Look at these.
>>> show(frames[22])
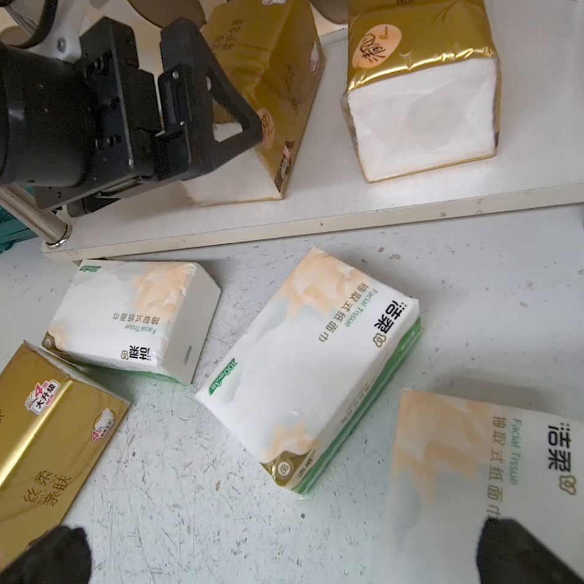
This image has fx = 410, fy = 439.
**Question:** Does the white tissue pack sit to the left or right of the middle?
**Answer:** right

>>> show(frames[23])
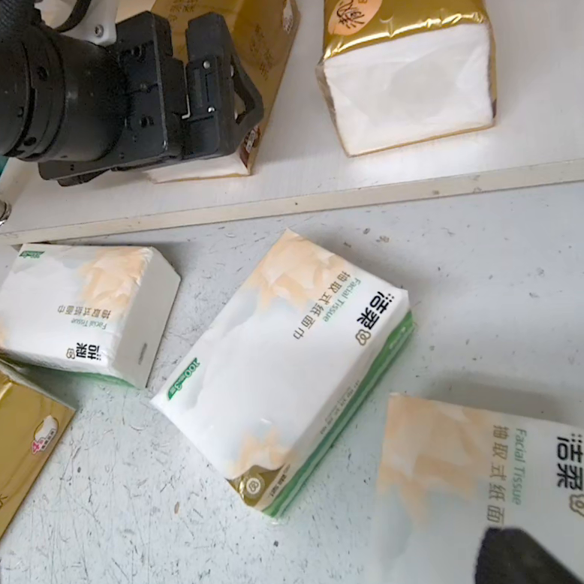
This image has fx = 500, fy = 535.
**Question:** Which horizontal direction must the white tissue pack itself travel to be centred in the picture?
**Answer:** right

